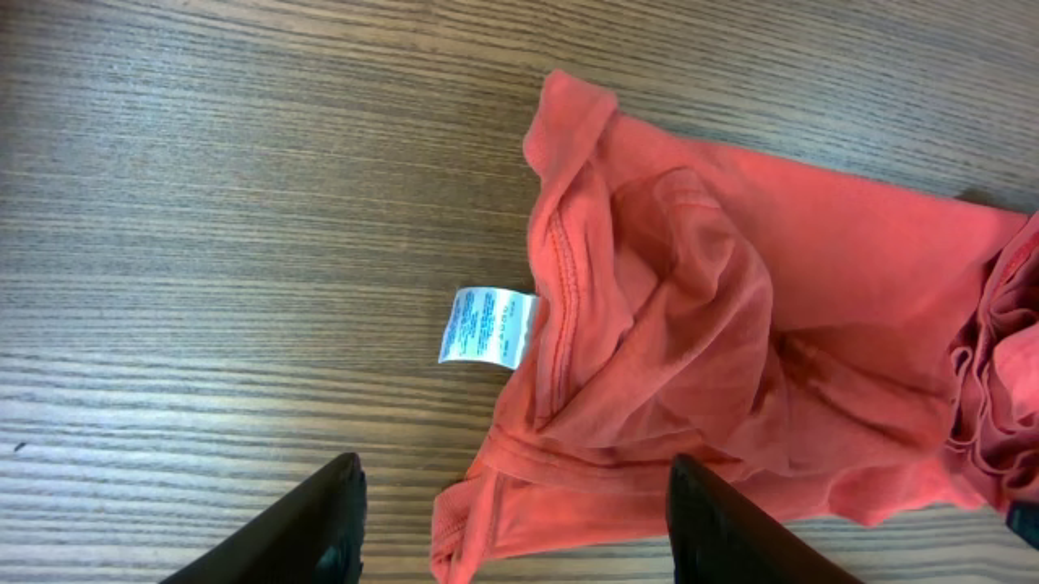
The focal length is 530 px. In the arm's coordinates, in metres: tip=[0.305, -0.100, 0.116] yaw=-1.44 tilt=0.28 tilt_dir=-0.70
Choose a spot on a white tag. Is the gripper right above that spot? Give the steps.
White tag: pixel (492, 313)
Going straight down, the gripper lands at: (451, 293)
Offset right in the image ≈ 0.016 m
Offset up in the image ≈ -0.008 m
Image right, in the arm's axes = (cos(yaw), sin(yaw)) = (cos(-1.44), sin(-1.44)) = (0.130, -0.991)
Image up, in the arm's axes = (-sin(yaw), cos(yaw)) = (0.991, 0.130)
Move = offset right × image right + offset up × image up = 0.016 × (0.130, -0.991) + (-0.008) × (0.991, 0.130) = (-0.006, -0.017) m
Target = tip + move = (0.305, -0.100) + (-0.006, -0.017) = (0.299, -0.117) m
Distance to move = √((-0.006)² + (-0.017)²) = 0.018 m
Lined up (within 0.02 m)? 0.018 < 0.02, so yes
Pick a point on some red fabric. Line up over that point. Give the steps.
Red fabric: pixel (767, 338)
Going straight down, the gripper lands at: (451, 293)
Offset right in the image ≈ 0.133 m
Offset up in the image ≈ -0.019 m
Image right, in the arm's axes = (cos(yaw), sin(yaw)) = (cos(-1.44), sin(-1.44)) = (0.130, -0.991)
Image up, in the arm's axes = (-sin(yaw), cos(yaw)) = (0.991, 0.130)
Move = offset right × image right + offset up × image up = 0.133 × (0.130, -0.991) + (-0.019) × (0.991, 0.130) = (-0.002, -0.134) m
Target = tip + move = (0.305, -0.100) + (-0.002, -0.134) = (0.303, -0.234) m
Distance to move = √((-0.002)² + (-0.134)²) = 0.134 m
Lined up before the move (within 0.02 m)? 0.134 ≥ 0.02, so no
